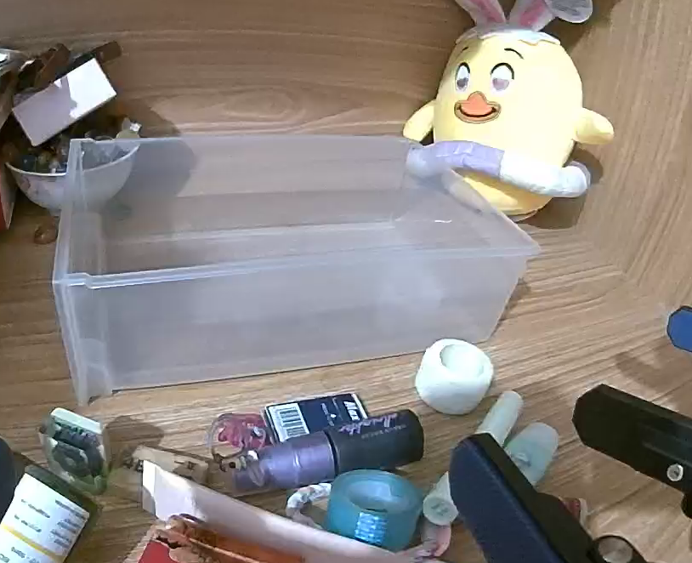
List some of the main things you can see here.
Clear bin, plush toy, bowl, purple bottle, tape rolls

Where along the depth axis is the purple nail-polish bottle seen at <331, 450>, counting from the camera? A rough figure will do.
22cm

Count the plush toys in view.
There is one plush toy.

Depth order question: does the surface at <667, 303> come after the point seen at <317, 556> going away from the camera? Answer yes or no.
Yes

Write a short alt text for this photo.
A robot gripper reaches over small items scattered in front of an empty clear plastic bin on a wood-grain surface.

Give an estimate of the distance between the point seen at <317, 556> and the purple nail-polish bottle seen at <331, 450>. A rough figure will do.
5cm

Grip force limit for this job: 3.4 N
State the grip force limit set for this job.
3.4 N

